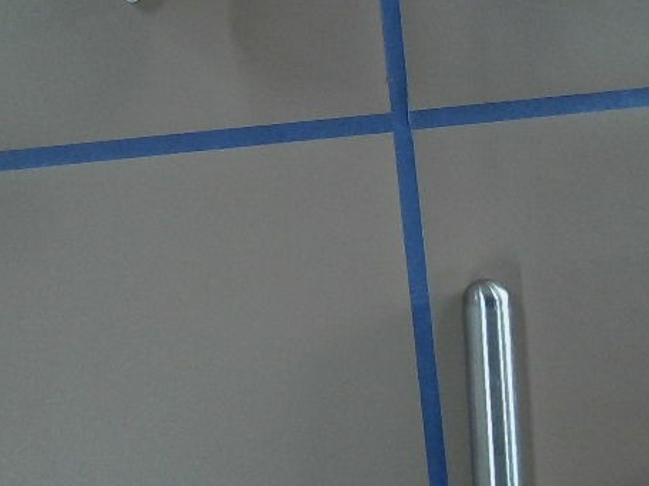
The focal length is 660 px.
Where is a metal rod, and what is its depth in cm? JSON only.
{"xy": [488, 325], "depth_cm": 32.8}
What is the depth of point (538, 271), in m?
0.340
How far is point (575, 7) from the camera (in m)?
0.339
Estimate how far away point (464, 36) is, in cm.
33.6
